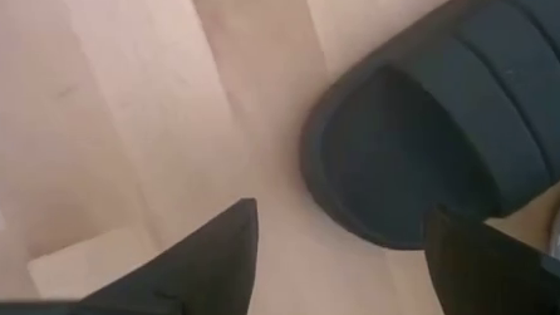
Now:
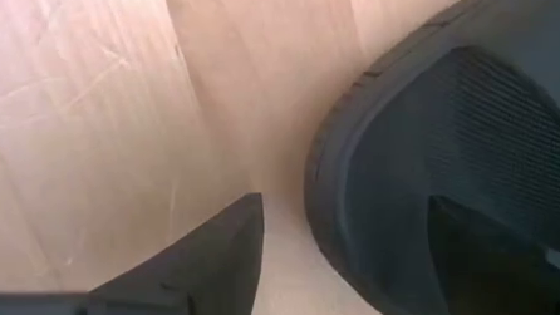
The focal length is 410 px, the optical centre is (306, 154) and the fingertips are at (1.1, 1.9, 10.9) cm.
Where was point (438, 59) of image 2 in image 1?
[372, 74]
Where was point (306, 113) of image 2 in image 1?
[297, 111]
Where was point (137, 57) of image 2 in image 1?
[196, 86]
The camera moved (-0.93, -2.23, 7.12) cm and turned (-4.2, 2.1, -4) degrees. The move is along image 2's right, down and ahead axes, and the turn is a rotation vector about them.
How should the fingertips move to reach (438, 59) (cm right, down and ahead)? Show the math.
Match in image 1: (372, 74)
Lens distortion: small
With the camera's turn undone = (372, 74) rotated by (4.2, -2.1, 4) degrees = (364, 47)
Disparity in x = 364 − 438 = -74 px
Pixels from centre = 364 − 306 = 58 px
Depth = (focal length × move right − pixels from centre × move ahead) / disparity = (410 × (-0.93) − 58 × 7.12) / (-74) = (-381.3 − 412.96) / (-74) = -794.26 / (-74) = 10.7 cm
Right of the camera = (x − centre x) × depth / focal length = (438 − 306) × 10.7 / 410 = 3.4 cm
Down from the camera = (y − centre y) × depth / focal length = (59 − 154) × 10.7 / 410 = -2.5 cm
From the fingertips = (right, down, depth) − fingertips = (3.4, -2.5, 10.7) − (1.1, 1.9, 10.9) = (2.3, -4.4, -0.2) cm
Is that point where the fingertips would close? no
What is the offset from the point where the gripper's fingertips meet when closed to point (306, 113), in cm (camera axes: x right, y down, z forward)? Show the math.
Match in image 1: (297, 111)
Lens distortion: small
With the camera's turn undone = (297, 111) rotated by (4.2, -2.1, 4) degrees = (286, 79)
Disparity in y = 79 − 113 = -34 px
Pixels from centre = 79 − 154 = -75 px
Depth = (focal length × move down − pixels from centre × move ahead) / disparity = (410 × (-2.23) − (-75) × 7.12) / (-34) = (-914.3 − (-534)) / (-34) = -380.3 / (-34) = 11.2 cm
Right of the camera = (x − centre x) × depth / focal length = (306 − 306) × 11.2 / 410 = 0.0 cm
Down from the camera = (y − centre y) × depth / focal length = (113 − 154) × 11.2 / 410 = -1.1 cm
From the fingertips = (right, down, depth) − fingertips = (0.0, -1.1, 11.2) − (1.1, 1.9, 10.9) = (-1.1, -3.0, 0.3) cm
Is that point where the fingertips would close? no
